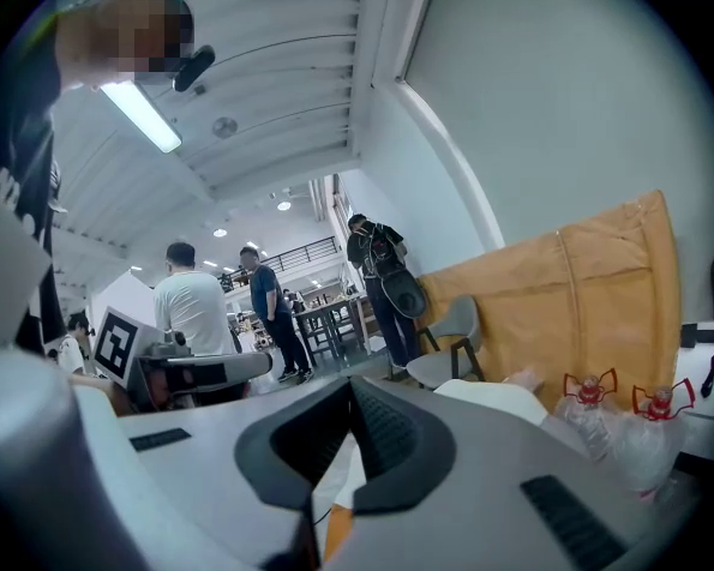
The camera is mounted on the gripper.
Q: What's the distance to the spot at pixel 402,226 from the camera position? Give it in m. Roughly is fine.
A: 1.7m
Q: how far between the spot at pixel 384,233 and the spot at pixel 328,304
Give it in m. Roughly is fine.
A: 1.3m
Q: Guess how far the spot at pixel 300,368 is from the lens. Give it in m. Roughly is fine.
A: 2.1m
